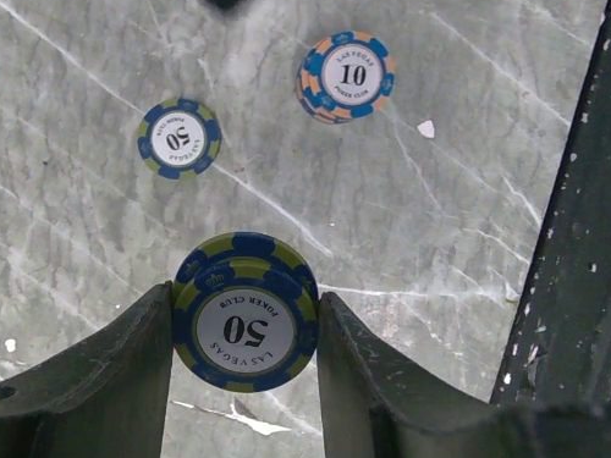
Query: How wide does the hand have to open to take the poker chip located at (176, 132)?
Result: Around 4.1 cm
